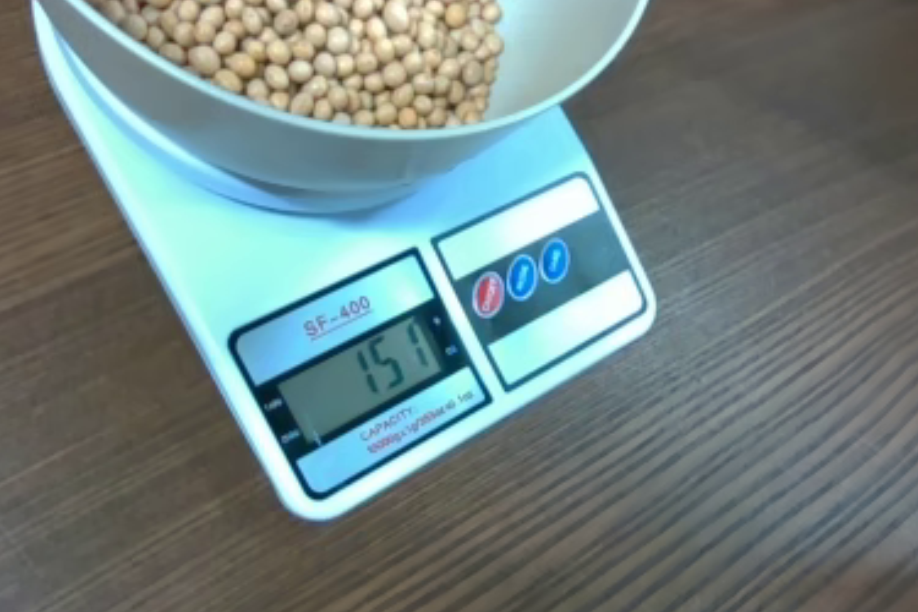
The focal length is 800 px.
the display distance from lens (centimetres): 24.7
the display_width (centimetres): 1.9
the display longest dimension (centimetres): 5.0
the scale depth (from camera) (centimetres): 24.8
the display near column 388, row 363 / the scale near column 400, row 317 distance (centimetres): 1.5
